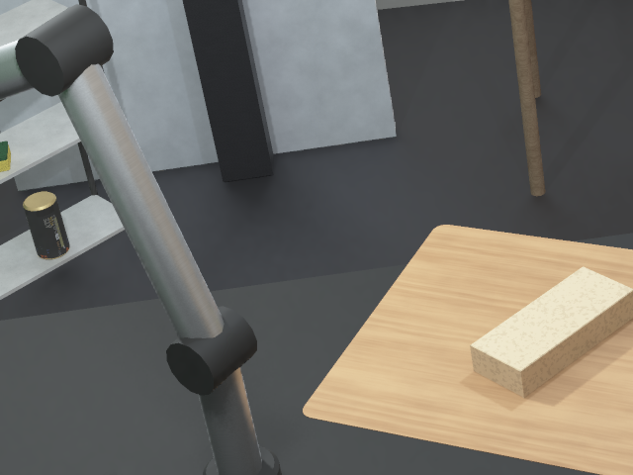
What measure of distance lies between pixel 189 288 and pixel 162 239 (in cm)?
4.9

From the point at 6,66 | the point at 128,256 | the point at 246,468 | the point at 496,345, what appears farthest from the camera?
the point at 128,256

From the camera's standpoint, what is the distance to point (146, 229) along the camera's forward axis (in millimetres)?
1518

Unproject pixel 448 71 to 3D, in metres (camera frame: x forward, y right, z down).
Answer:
(3.967, 0.287, -0.360)

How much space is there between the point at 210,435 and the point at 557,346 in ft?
1.146

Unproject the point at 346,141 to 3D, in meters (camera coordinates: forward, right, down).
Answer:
(3.770, 0.062, -0.199)

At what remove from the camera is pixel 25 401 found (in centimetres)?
184.9

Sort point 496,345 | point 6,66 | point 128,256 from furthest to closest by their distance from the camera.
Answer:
point 128,256
point 496,345
point 6,66

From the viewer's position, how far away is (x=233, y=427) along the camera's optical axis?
5.260ft

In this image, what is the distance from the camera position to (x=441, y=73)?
3965 millimetres

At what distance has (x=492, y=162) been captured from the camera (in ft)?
11.896

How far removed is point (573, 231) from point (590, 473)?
1.787 meters

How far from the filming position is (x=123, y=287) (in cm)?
346.7

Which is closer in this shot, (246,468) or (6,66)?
(6,66)

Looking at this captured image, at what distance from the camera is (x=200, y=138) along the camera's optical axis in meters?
3.764

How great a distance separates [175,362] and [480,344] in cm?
33.0

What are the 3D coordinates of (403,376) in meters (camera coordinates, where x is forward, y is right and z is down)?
(1.781, 0.084, 0.136)

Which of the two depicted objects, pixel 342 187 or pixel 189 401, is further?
pixel 342 187

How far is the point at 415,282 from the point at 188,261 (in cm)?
42.8

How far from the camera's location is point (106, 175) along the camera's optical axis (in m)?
1.504

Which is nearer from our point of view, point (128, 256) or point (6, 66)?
point (6, 66)

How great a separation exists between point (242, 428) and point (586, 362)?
358 mm

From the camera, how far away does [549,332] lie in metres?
1.747
